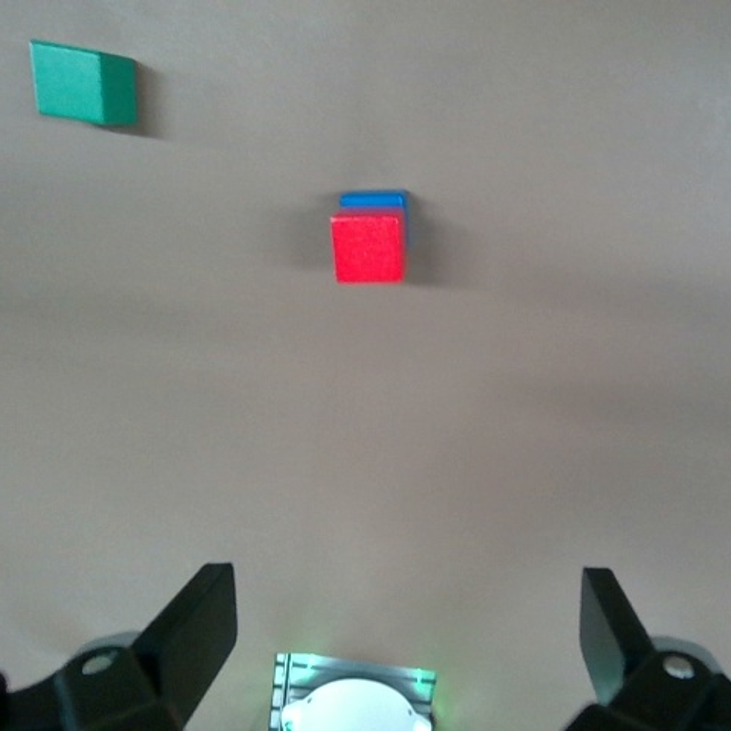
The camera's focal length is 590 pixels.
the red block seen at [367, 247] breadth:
5.1 centimetres.
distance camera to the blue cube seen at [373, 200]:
46.2 centimetres.
